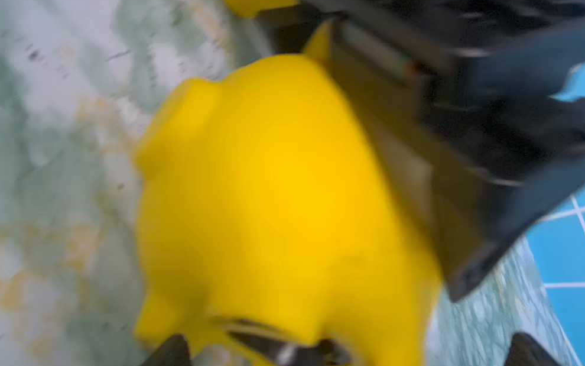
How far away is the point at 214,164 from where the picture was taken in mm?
111

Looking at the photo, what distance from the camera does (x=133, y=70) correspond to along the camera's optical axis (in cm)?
18.2

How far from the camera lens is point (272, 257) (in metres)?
0.10

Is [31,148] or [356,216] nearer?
[356,216]

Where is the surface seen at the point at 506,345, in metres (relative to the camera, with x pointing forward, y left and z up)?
(0.430, -0.235, -0.163)

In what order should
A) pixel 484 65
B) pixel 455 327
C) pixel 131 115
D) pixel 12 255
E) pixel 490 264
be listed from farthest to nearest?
pixel 455 327 → pixel 131 115 → pixel 12 255 → pixel 490 264 → pixel 484 65

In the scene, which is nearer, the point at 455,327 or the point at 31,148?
the point at 31,148

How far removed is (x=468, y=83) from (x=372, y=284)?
0.184 ft

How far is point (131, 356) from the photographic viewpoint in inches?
6.06

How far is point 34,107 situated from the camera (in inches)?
5.90

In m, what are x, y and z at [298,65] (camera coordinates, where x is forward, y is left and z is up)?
(0.120, -0.003, 0.034)

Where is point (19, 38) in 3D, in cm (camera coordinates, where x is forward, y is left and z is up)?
(15.1, 9.8, 5.0)

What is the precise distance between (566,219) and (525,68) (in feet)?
1.84

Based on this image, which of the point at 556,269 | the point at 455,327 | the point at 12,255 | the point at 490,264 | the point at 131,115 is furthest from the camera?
the point at 556,269

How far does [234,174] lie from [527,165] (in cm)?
7.2

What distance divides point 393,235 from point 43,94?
133 millimetres

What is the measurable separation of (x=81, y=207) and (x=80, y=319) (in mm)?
35

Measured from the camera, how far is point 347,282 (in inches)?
4.30

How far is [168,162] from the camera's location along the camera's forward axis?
12.1 cm

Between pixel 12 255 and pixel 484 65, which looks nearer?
pixel 484 65

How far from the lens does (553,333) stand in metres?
0.56

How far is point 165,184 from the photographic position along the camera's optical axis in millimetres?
120

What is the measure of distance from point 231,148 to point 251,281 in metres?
0.03
